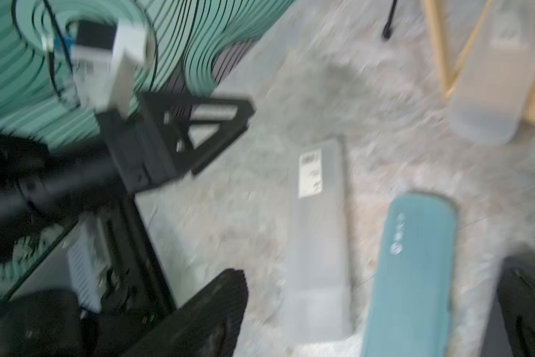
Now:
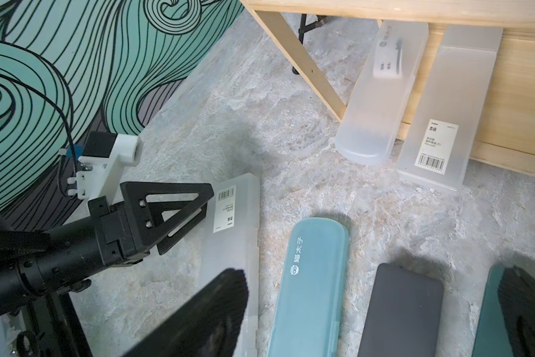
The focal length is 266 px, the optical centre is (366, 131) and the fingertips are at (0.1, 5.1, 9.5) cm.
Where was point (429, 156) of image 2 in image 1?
out of view
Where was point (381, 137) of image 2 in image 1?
[502, 115]
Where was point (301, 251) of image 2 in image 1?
[404, 228]
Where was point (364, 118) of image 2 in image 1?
[479, 90]
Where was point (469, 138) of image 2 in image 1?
out of view
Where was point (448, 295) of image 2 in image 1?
out of view
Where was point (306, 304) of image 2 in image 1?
[410, 287]
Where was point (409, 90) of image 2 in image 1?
out of view
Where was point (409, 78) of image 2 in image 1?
out of view
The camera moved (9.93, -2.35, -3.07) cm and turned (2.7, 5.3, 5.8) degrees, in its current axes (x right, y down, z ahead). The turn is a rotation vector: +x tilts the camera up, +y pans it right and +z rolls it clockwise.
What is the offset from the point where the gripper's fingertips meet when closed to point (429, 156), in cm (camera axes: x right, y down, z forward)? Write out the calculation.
Same point in image 1: out of view, so can't triangulate
Depth ≈ 27.9 cm
Right of the camera = (x - centre x) × depth / focal length = (429 - 366) × 27.9 / 266 = 6.6 cm
Down from the camera = (y - centre y) × depth / focal length = (156 - 131) × 27.9 / 266 = 2.6 cm
From the fingertips = (right, down, depth) - fingertips = (6.6, 2.6, 27.9) - (0.1, 5.1, 9.5) = (6.5, -2.5, 18.4) cm
If I closed now, would that point be between the fingertips? no
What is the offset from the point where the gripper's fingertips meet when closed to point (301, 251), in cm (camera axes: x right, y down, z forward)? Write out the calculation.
Same point in image 1: (404, 228)
Lens distortion: small
Without the rotation = (404, 228) rotated by (-2.7, -5.3, -5.8) degrees = (390, 238)
Shift in x = 390 - 301 = 89 px
Pixels from centre = 390 - 366 = 24 px
Depth = (focal length × move right - pixels from centre × move ahead) / shift = (266 × 9.93 - 24 × (-3.07)) / 89 = (2641.38 - (-73.68)) / 89 = 2715.06 / 89 = 30.5 cm
Right of the camera ≈ -7.4 cm
Down from the camera ≈ 12.7 cm
From the fingertips = (right, down, depth) - fingertips = (-7.4, 12.7, 30.5) - (0.1, 5.1, 9.5) = (-7.5, 7.6, 21.0) cm
If I closed now, would that point be between the fingertips? no
